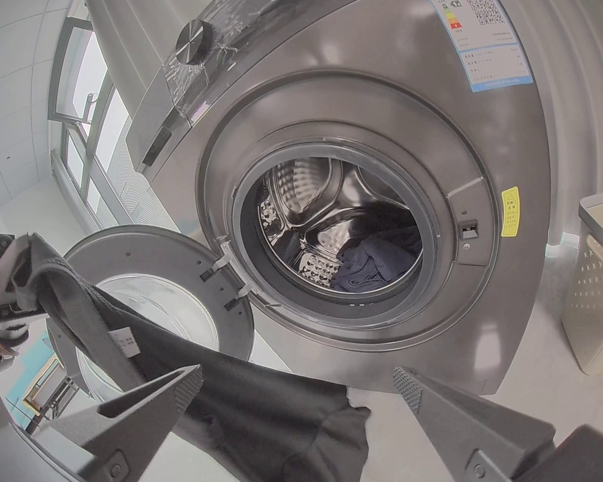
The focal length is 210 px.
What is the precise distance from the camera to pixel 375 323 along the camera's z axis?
0.328 meters

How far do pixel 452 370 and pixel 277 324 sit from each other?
39.3cm

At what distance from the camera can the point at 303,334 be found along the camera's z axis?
0.441m

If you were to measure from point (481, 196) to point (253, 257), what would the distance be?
1.152ft

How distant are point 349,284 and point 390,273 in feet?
0.295

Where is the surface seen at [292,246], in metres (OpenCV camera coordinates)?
(-0.026, 0.017, 0.625)

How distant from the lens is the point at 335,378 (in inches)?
20.39

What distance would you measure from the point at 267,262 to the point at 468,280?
34.1 cm

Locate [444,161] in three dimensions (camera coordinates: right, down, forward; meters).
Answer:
(0.139, -0.080, 0.177)

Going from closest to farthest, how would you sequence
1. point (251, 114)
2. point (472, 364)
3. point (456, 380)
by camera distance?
point (251, 114)
point (472, 364)
point (456, 380)

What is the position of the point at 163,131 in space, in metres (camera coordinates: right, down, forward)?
(-0.216, -0.179, 0.274)

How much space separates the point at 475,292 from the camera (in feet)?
0.726

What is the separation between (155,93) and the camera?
244 millimetres

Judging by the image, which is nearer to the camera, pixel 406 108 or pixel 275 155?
pixel 406 108

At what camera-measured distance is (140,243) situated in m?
0.299

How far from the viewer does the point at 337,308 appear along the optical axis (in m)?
0.395

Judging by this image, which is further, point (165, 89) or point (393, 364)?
point (393, 364)

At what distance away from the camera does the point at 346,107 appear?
0.618 ft

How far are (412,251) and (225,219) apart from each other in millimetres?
380

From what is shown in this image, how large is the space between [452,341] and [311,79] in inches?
16.14

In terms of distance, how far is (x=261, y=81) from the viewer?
7.65 inches

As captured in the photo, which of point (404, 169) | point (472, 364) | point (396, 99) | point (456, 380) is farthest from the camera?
point (456, 380)

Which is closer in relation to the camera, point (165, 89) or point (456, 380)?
point (165, 89)
